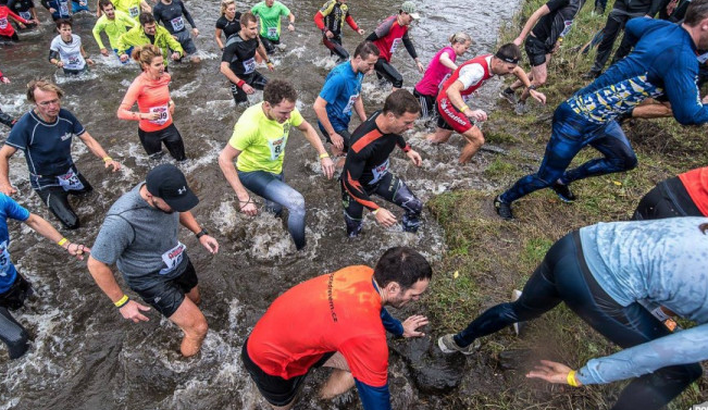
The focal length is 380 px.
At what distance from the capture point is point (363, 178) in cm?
416

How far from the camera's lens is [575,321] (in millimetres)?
3346

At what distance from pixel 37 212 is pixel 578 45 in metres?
10.3

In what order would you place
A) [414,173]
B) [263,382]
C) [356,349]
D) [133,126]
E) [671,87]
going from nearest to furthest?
[356,349], [263,382], [671,87], [414,173], [133,126]

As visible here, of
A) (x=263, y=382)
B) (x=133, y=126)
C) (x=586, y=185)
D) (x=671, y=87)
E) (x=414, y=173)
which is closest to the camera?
(x=263, y=382)

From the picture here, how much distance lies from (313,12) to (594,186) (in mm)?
10909

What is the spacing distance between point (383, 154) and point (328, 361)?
2.04 meters

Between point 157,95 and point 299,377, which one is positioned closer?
point 299,377

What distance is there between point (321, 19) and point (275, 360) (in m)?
7.27

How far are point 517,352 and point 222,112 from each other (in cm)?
659

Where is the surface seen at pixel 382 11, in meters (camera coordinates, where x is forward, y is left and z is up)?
(12.64, -0.94, 6.54)

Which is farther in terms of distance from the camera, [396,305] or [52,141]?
[52,141]

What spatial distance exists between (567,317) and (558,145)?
1747mm

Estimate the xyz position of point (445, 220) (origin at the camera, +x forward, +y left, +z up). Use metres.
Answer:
(4.80, -1.14, -0.19)

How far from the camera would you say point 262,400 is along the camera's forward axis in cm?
319

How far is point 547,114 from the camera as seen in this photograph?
6.58 m

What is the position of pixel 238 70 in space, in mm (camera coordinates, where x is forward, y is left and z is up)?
(6916, 2151, 2511)

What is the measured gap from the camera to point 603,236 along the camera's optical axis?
220cm

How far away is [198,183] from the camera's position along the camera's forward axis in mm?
5763

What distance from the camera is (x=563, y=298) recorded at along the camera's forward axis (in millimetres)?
2409

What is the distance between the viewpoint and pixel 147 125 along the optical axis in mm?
5458

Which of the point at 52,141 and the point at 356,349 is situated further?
the point at 52,141

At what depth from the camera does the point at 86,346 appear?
11.8 ft
